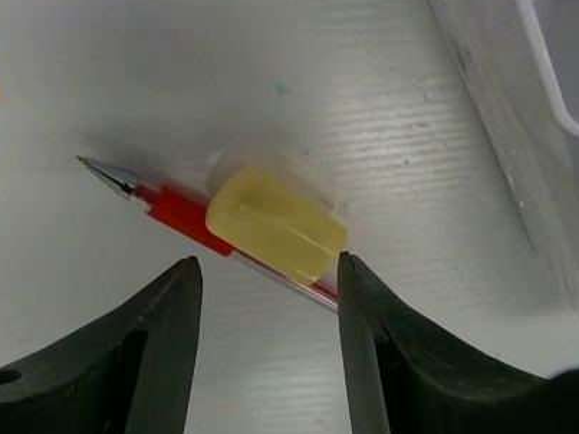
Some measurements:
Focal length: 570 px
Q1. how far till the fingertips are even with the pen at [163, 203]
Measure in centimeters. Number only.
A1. 3.0

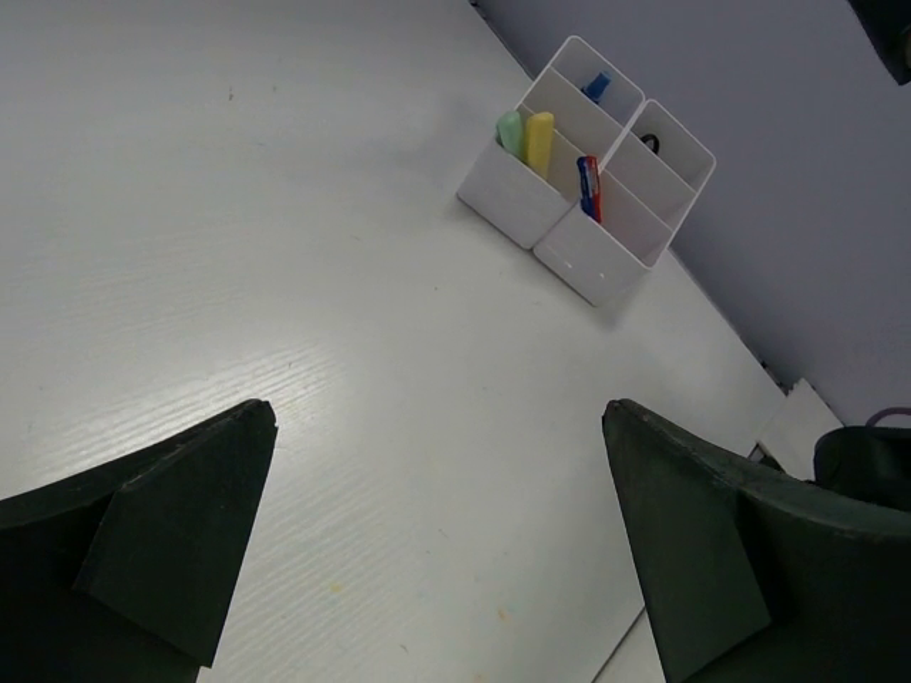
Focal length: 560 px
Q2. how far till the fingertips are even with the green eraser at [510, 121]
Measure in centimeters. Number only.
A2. 36.5

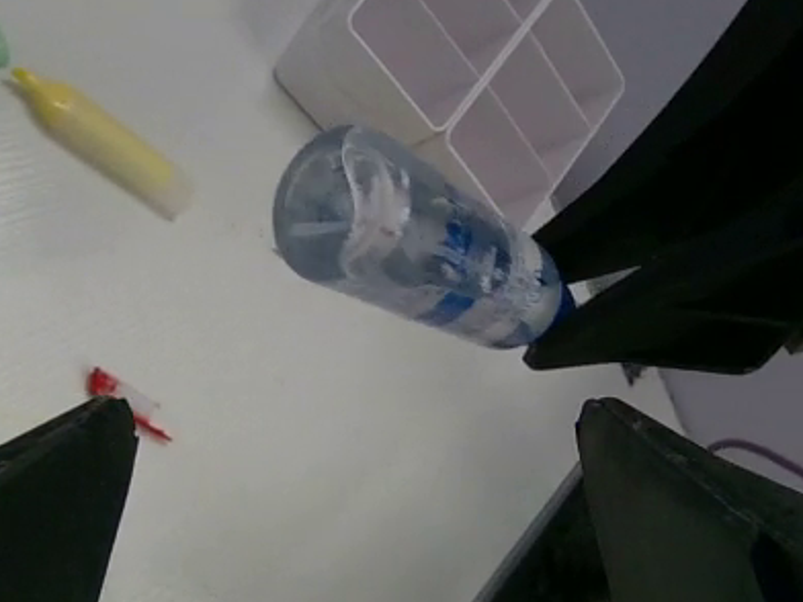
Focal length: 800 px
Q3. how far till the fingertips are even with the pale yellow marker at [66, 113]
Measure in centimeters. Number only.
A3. 23.8

